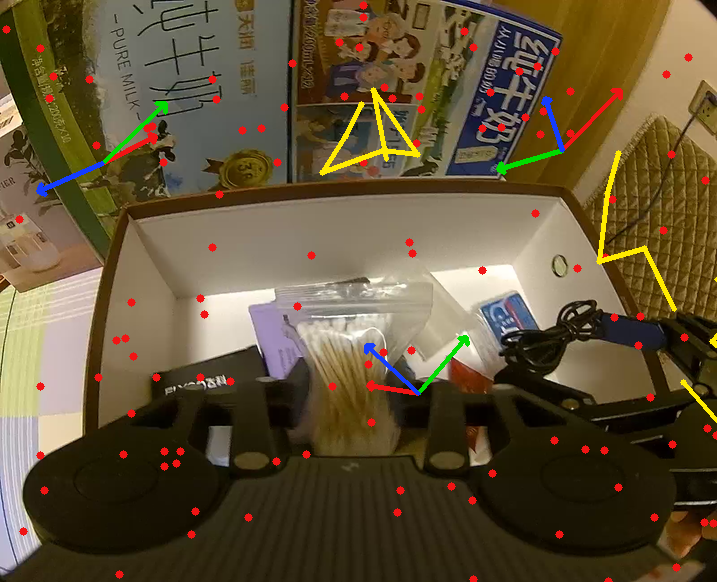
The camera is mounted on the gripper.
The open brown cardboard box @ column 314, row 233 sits 23 centimetres from the camera.
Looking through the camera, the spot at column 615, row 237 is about 57 centimetres away.
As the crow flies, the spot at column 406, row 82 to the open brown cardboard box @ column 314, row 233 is 17 centimetres.
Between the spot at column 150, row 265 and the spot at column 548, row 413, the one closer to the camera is the spot at column 548, row 413.
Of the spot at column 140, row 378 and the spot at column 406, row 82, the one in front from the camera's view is the spot at column 140, row 378.
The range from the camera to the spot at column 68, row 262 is 25 centimetres.
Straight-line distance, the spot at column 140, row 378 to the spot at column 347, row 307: 14 centimetres.
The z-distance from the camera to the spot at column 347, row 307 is 16 centimetres.
